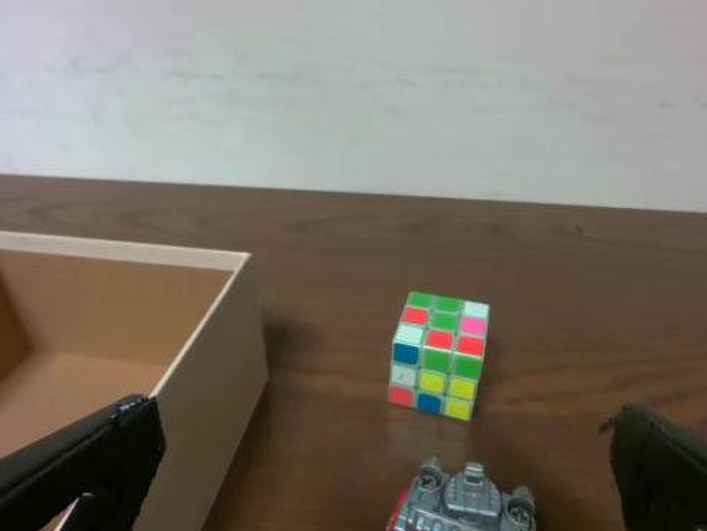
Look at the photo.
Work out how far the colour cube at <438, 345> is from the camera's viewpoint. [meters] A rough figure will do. 0.28 meters or so.
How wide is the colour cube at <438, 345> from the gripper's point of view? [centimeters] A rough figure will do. About 5 centimeters.
